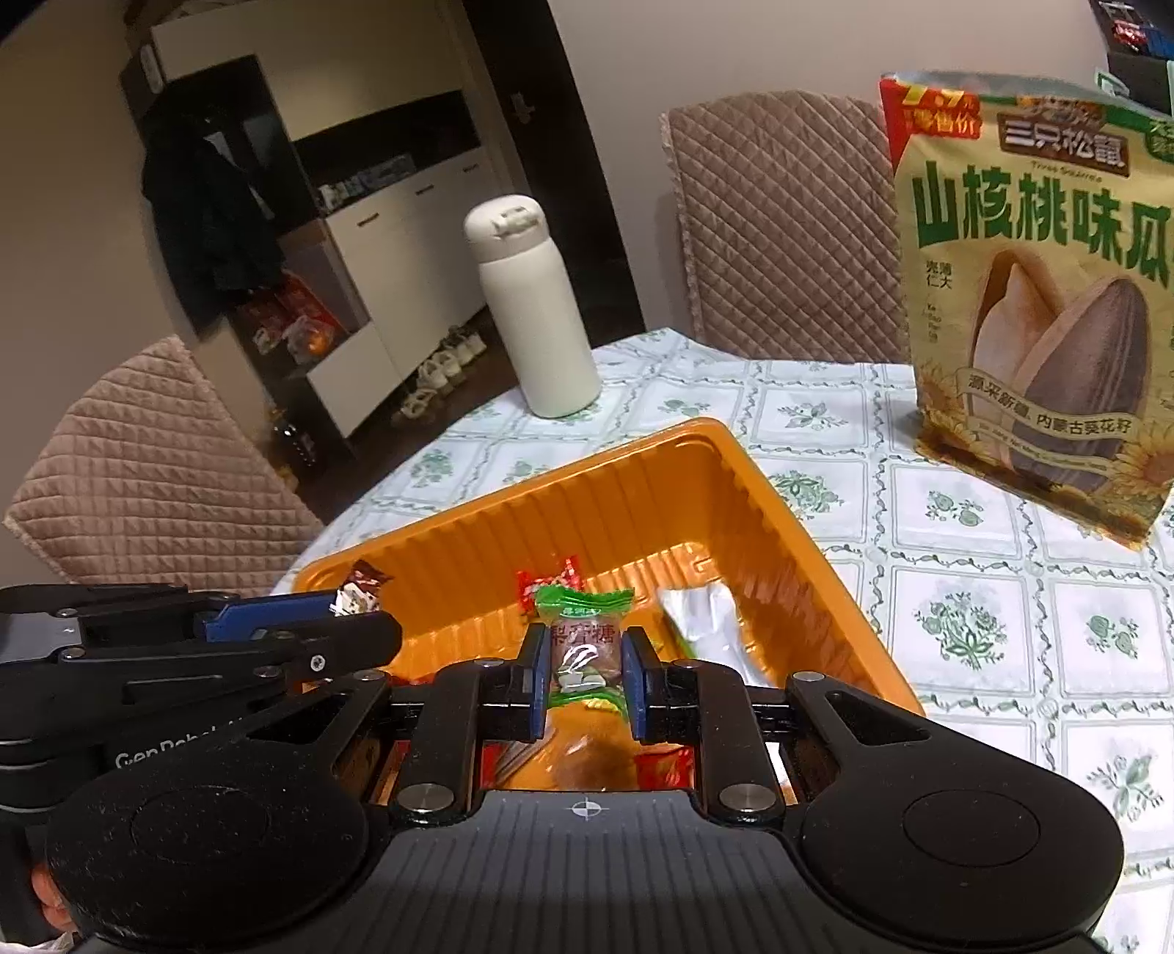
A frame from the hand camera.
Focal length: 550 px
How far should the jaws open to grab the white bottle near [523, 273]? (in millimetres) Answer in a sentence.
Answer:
A grasp on the white bottle near [523, 273] requires a jaw opening of about 66 mm.
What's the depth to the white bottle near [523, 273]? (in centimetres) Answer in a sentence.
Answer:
The range from the camera to the white bottle near [523, 273] is 38.0 cm.
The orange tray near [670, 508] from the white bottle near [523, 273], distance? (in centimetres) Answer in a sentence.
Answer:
The straight-line distance between the orange tray near [670, 508] and the white bottle near [523, 273] is 21.0 cm.
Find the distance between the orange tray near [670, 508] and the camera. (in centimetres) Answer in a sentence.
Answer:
In this image, the depth of the orange tray near [670, 508] is roughly 31.2 cm.
